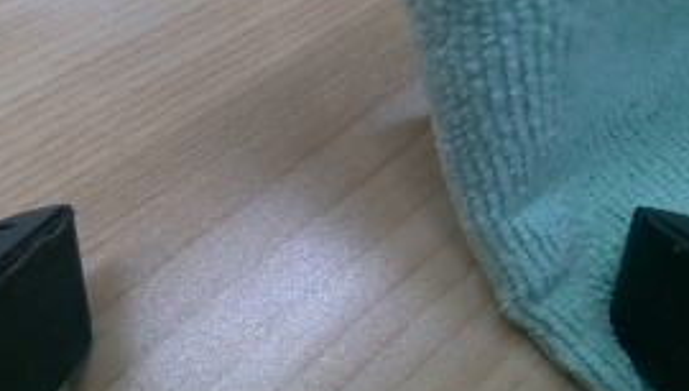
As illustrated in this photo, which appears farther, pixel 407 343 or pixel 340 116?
pixel 340 116

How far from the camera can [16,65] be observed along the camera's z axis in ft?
0.39

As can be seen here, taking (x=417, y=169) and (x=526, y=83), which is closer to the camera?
(x=526, y=83)

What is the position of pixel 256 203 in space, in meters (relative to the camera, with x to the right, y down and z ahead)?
(-0.017, 0.002, 0.106)

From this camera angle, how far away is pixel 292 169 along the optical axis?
110 mm

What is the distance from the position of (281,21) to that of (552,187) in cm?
7.0

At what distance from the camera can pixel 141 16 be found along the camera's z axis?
12.6 centimetres

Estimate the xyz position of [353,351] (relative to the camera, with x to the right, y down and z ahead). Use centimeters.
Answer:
(0.1, 2.7, 9.5)

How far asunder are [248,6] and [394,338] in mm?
82

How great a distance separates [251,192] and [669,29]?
0.08 m

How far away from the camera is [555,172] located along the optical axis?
9.5cm

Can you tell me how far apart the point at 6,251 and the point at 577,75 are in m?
0.09

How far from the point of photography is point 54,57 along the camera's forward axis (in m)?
0.12

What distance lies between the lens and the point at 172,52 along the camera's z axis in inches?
4.80

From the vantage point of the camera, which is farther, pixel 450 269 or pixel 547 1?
pixel 450 269

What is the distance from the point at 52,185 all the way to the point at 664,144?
4.57 inches

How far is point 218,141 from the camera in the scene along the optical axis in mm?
112

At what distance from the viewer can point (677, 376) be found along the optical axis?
0.08 m

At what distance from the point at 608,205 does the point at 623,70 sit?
0.075 ft

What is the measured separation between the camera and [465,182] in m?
0.09

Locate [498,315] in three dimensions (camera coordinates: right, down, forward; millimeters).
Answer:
(27, 22, 99)
